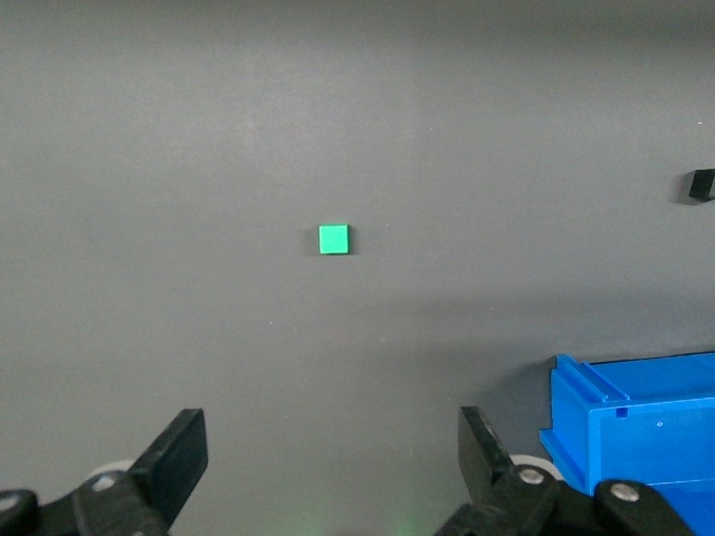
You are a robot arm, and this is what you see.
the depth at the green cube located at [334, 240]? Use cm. 58 cm.
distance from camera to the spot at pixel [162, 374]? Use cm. 63 cm.
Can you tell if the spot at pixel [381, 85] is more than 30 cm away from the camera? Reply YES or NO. YES.
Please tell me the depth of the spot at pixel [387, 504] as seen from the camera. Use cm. 66 cm.
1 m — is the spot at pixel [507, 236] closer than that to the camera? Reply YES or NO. YES.
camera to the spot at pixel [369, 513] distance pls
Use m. 0.67 m.
